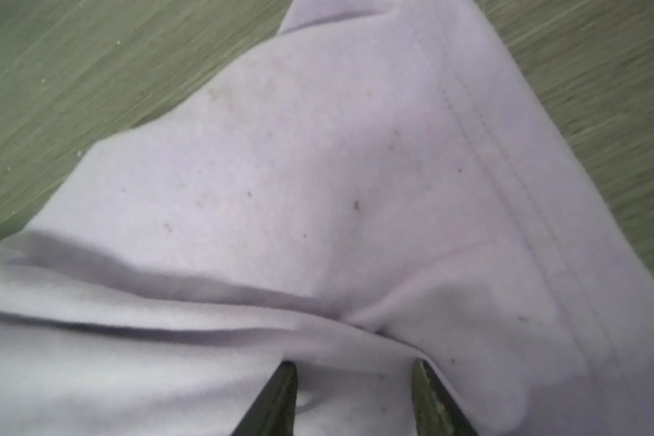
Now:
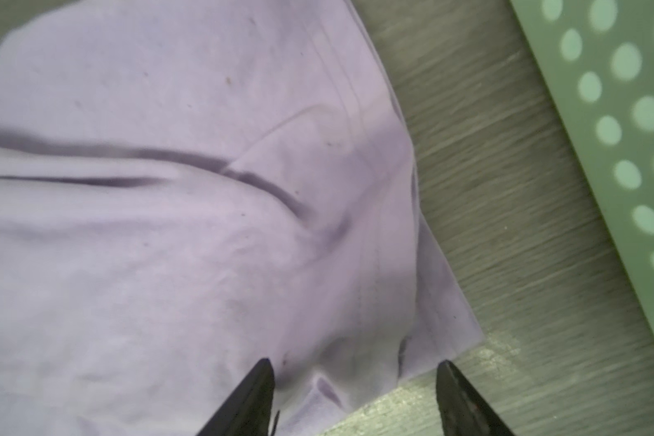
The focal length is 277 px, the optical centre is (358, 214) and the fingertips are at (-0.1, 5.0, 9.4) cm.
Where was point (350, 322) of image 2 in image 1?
out of view
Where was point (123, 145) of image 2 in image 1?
[221, 279]
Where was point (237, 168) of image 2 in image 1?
[369, 318]
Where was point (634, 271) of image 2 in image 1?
out of view
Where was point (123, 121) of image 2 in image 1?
[220, 250]
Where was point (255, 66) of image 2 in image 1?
[395, 187]
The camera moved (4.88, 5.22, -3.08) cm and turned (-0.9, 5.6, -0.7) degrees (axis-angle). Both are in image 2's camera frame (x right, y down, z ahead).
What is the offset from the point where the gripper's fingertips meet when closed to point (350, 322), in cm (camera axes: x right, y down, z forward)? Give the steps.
Same point in image 1: out of view, so can't triangulate
Estimated depth ≈ 11.8 cm
Right of the camera ≈ -0.3 cm
Down from the camera ≈ 4.3 cm
Offset = (right, down, depth) - fingertips = (-0.3, 4.3, 11.8) - (-0.1, 5.0, 9.4) = (-0.2, -0.7, 2.4) cm
Is that point where the fingertips would close? no
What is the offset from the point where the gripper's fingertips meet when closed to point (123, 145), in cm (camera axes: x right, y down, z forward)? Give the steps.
Same point in image 1: (221, 279)
Lens distortion: small
Corrected for the turn = (221, 279) rotated by (0.9, -5.6, 0.7) degrees = (185, 276)
Parallax in y = 276 - 145 = 131 px
Pixels from centre = 276 - 214 = 62 px
Depth = (focal length × move down - pixels from centre × move ahead) / parallax = (277 × 5.22 - 62 × (-3.08)) / 131 = (1445.94 - (-190.96)) / 131 = 1636.9 / 131 = 12.5 cm
Right of the camera ≈ -10.6 cm
Down from the camera ≈ -2.9 cm
Offset = (right, down, depth) - fingertips = (-10.6, -2.9, 12.5) - (-0.1, 5.0, 9.4) = (-10.5, -7.9, 3.1) cm
Is that point where the fingertips would close? no
